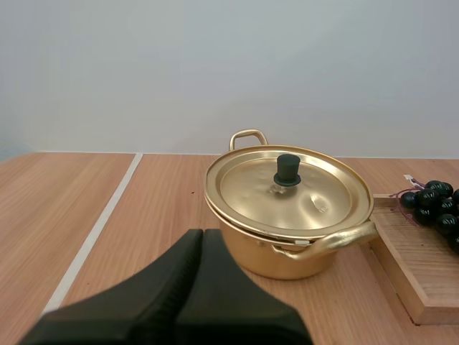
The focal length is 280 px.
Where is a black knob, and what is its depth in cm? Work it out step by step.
Location: (287, 169)
Endpoints: (287, 154), (287, 187)
Size in the image = 187 - 154 = 33 px
True size ~ 3.4 cm
Distance = focal length * true size / size in the image = 280 * 3.4 / 33 = 28.8 cm
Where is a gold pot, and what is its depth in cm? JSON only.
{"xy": [290, 215], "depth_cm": 24.6}
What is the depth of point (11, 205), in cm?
36.4
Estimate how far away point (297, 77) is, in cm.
43.2
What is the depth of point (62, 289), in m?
0.258
